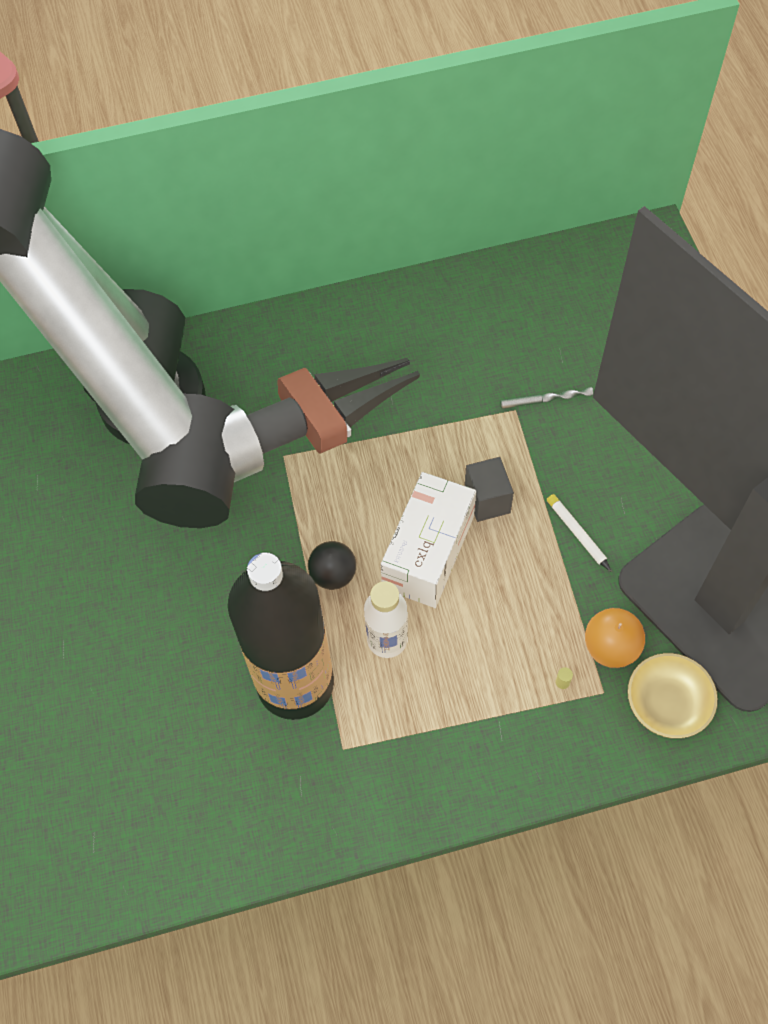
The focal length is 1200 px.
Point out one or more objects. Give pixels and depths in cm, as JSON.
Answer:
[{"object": "box", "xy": [428, 539], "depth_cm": 135.4}, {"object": "monitor", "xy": [710, 439], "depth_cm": 119.9}]

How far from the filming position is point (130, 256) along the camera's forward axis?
4.791ft

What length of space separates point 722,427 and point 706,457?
0.063 meters

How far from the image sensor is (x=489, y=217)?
62.10 inches

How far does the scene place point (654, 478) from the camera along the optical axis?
4.797 ft

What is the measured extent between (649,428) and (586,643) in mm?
248

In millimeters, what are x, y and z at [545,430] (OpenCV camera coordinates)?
(202, -102, 1497)

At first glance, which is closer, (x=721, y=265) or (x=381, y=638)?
(x=381, y=638)

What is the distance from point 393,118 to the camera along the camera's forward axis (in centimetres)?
137.8

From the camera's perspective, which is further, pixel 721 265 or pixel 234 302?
pixel 721 265

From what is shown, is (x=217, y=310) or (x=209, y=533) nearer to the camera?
(x=209, y=533)

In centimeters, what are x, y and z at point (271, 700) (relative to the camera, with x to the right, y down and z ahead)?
(-12.1, 20.3, 128.7)

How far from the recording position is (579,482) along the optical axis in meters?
1.462

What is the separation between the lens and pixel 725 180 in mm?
2635

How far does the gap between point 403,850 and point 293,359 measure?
0.641 metres

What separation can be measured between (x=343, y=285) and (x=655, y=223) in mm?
619

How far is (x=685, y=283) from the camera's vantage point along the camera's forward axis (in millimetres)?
1080

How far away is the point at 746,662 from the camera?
52.82 inches
